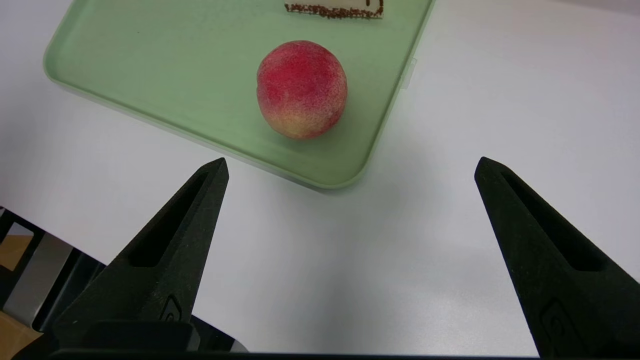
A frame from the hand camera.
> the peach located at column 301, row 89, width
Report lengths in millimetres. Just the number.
69
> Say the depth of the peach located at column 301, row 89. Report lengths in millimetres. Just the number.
228
